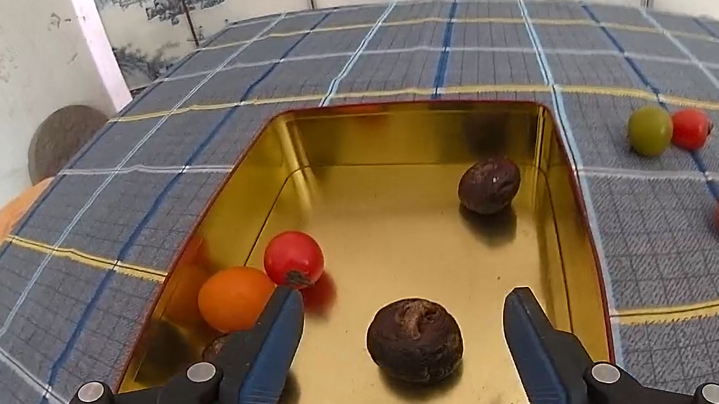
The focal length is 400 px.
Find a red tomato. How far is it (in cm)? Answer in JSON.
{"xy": [293, 259], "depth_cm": 18.6}
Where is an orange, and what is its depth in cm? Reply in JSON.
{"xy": [231, 300], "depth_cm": 16.4}
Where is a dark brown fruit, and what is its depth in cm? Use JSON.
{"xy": [412, 336], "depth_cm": 14.6}
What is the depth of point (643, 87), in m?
0.322
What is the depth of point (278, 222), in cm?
24.2
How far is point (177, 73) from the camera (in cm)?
51.3
